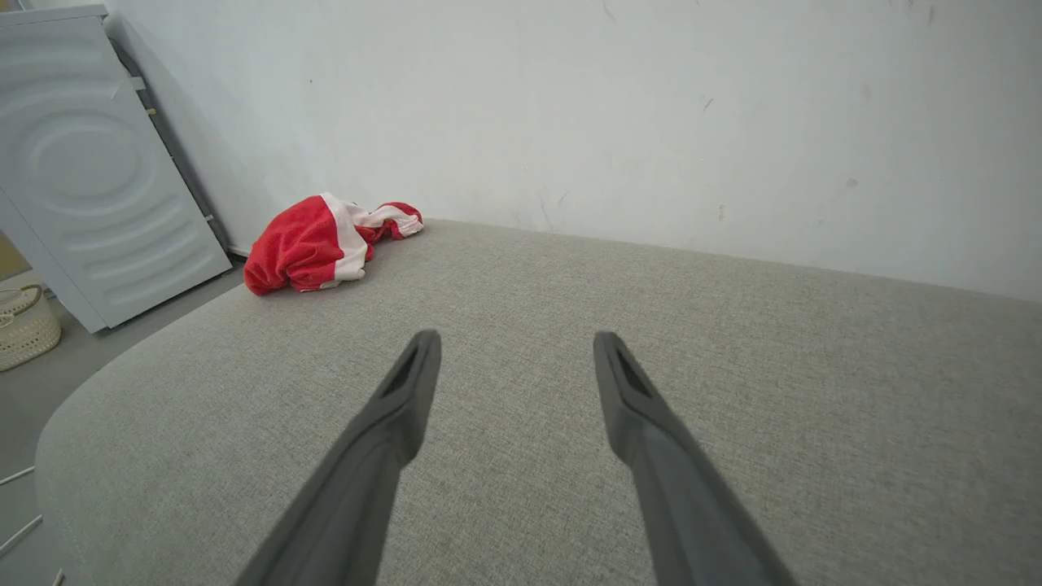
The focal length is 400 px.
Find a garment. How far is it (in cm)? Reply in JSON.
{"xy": [317, 242], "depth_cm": 41.9}
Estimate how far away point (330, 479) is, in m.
0.067
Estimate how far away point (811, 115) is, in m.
0.407
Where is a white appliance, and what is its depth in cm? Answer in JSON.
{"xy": [82, 180], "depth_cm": 121.6}
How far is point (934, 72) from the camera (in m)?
0.338
